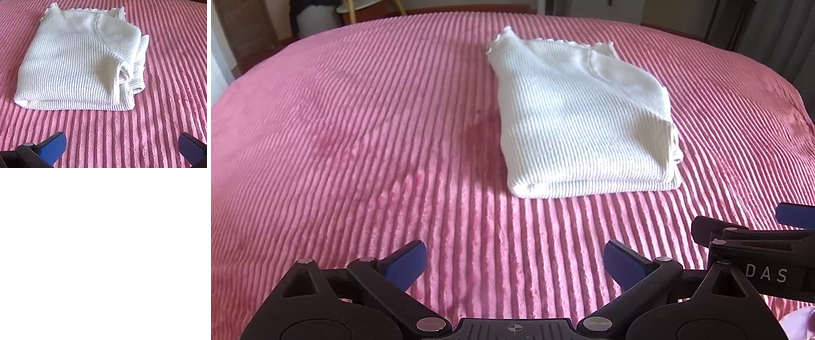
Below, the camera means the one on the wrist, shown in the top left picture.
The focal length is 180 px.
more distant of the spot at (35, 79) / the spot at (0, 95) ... The spot at (0, 95).
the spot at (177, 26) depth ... 420 mm.
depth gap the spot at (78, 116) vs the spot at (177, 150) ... 53 mm.
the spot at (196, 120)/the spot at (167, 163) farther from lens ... The spot at (196, 120).
